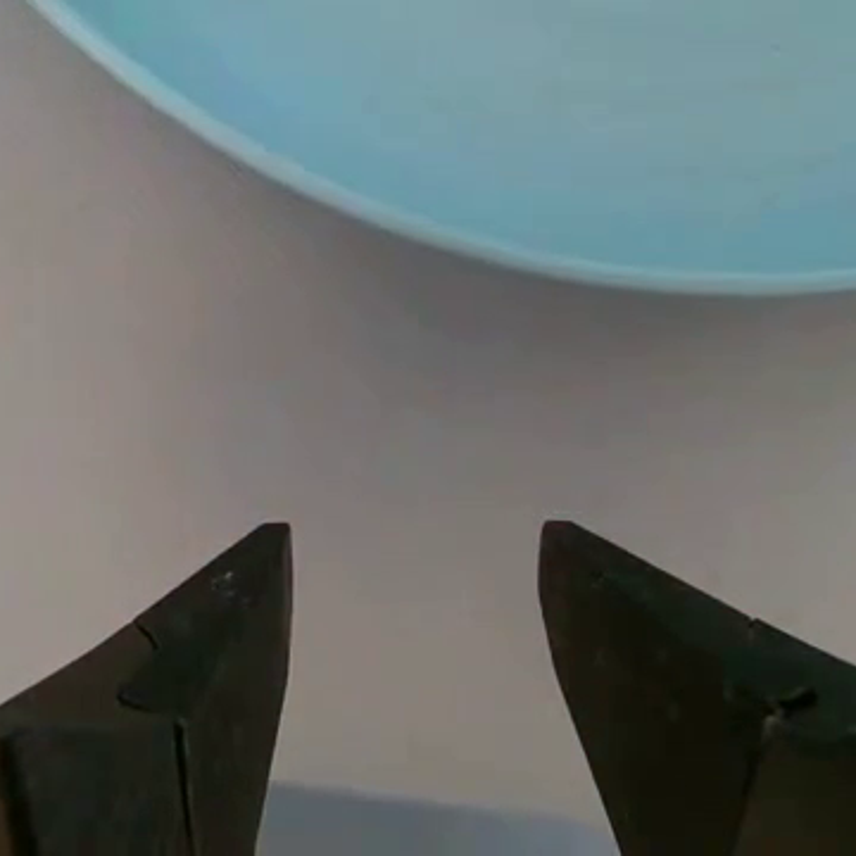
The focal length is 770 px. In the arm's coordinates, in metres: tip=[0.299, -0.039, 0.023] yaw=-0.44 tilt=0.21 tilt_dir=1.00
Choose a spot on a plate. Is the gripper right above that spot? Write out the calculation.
Plate: at (752, 146)
Spot straight below the gripper: (401, 520)
Error right in the image ≈ 0.057 m
Error up in the image ≈ 0.063 m
Image right, in the arm's axes = (cos(yaw), sin(yaw)) = (cos(-0.44), sin(-0.44)) = (0.905, -0.426)
Image up, in the arm's axes = (-sin(yaw), cos(yaw)) = (0.426, 0.905)
Move = error right × image right + error up × image up = 0.057 × (0.905, -0.426) + 0.063 × (0.426, 0.905) = (0.078, 0.033) m
Target = tip + move = (0.299, -0.039) + (0.078, 0.033) = (0.377, -0.006) m
Length of the move = √(0.078² + 0.033²) = 0.085 m
Lined up (within 0.02 m)? 0.085 ≥ 0.02, so no
